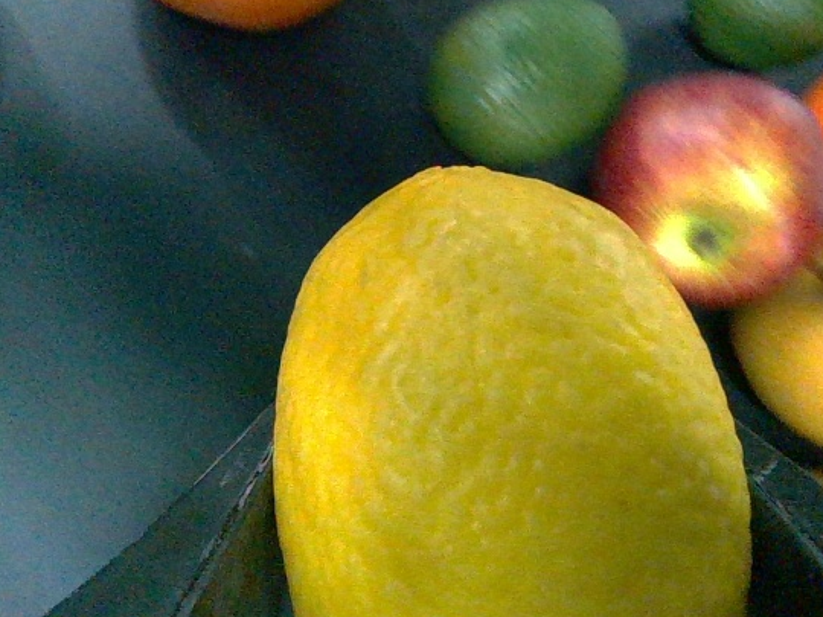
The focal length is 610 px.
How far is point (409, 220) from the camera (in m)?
0.07
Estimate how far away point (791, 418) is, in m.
0.20
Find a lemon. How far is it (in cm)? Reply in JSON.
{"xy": [506, 407], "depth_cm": 6.3}
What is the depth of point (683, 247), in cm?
18.8
